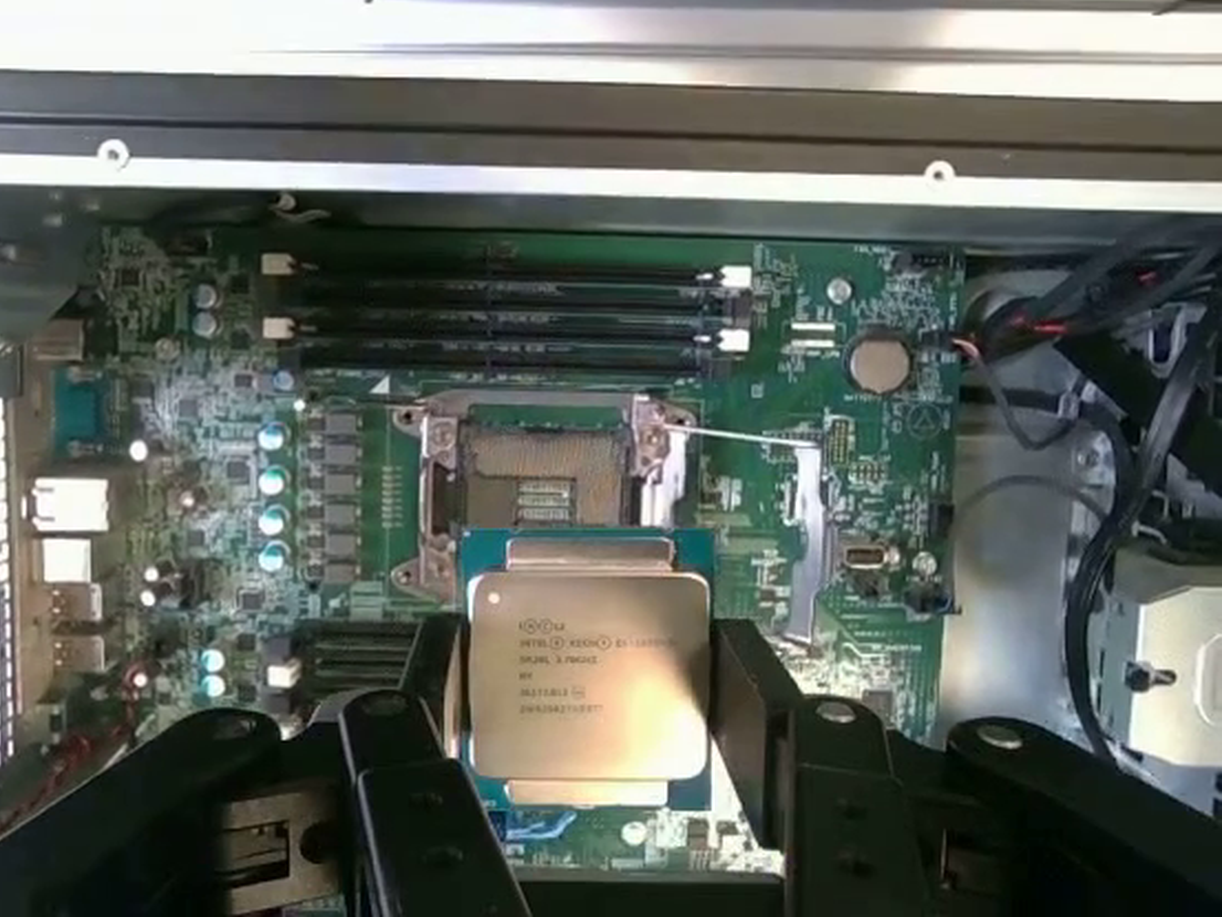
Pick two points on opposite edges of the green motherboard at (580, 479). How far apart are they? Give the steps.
Physical span: about 28.3 cm
Endpoints: (129, 472), (949, 486)
Span in the image = sqrt((949 - 129)^2 + (486 - 472)^2) = 820 px
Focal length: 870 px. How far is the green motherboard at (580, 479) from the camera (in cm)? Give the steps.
Distance = focal length * physical span / span in the image = 870 * 28.3 / 820 = 30.0 cm
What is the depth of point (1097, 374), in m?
0.295
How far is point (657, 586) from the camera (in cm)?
14.0
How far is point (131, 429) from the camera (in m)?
0.297
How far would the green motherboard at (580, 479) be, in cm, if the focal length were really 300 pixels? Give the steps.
Distance = focal length * physical span / span in the image = 300 * 28.3 / 820 = 10.4 cm
